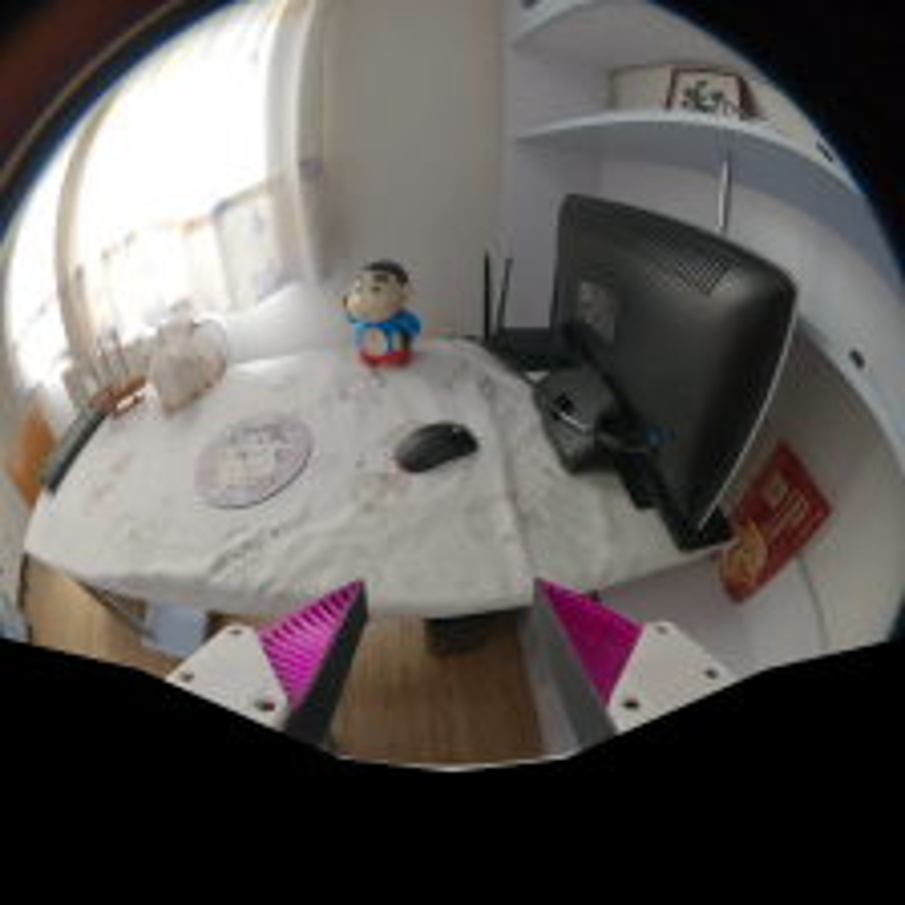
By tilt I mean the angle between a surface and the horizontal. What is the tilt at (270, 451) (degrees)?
2

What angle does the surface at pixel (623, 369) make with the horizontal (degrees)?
72

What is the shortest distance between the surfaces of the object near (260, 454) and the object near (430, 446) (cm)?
14.9

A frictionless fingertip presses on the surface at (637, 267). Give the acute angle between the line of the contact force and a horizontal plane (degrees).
5

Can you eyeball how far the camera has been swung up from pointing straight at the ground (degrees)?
46

